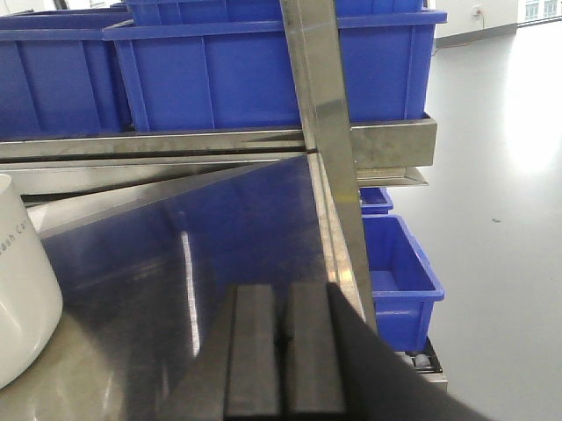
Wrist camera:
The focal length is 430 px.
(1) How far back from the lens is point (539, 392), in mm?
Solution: 1162 mm, roughly.
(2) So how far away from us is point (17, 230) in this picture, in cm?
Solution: Estimated at 29.1 cm.
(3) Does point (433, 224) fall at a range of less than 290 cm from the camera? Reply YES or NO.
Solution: YES
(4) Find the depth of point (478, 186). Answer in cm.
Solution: Around 214.4 cm.
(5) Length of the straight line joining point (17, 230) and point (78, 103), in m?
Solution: About 0.441 m, straight-line.
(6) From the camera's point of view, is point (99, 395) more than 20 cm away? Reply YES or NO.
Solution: YES
